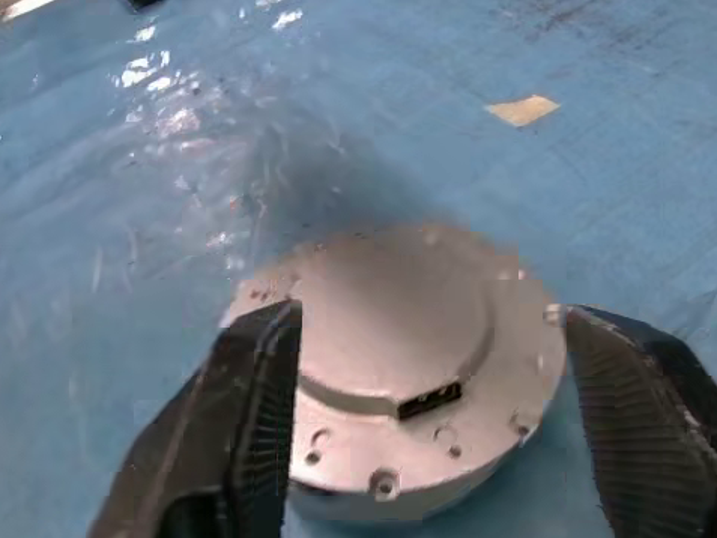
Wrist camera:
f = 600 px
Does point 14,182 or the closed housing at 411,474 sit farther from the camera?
point 14,182
